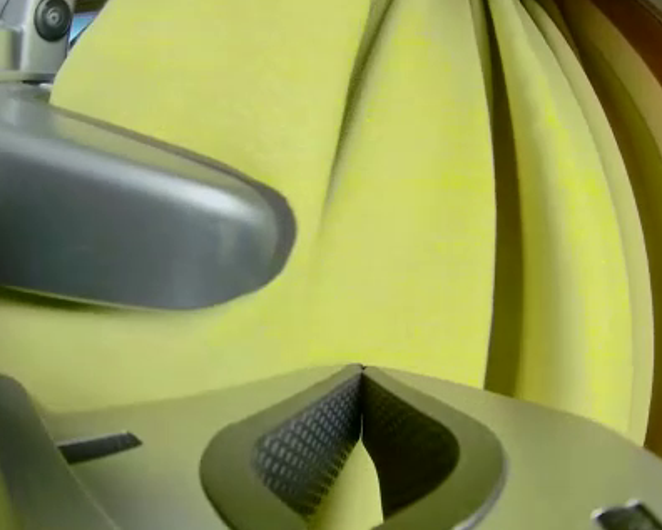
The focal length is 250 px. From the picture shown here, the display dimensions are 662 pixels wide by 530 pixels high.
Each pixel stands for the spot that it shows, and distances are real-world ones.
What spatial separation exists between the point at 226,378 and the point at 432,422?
0.081 m

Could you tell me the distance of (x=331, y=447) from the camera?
0.092 metres

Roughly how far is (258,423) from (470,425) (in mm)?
58

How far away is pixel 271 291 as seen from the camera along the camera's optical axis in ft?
0.353

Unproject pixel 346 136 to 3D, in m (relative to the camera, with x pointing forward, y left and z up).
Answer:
(0.111, -0.007, 0.062)

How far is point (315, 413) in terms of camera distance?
7.8 cm

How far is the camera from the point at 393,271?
0.120 meters

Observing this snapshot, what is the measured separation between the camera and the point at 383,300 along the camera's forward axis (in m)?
0.119

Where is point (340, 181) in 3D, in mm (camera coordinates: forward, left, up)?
(112, -4, 39)

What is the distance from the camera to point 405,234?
0.396ft

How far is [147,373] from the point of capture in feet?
0.294

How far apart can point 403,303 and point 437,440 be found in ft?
0.222

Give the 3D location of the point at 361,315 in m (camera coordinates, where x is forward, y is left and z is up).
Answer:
(0.117, -0.014, -0.024)

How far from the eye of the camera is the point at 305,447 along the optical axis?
7.8 centimetres

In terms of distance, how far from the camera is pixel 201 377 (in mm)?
97
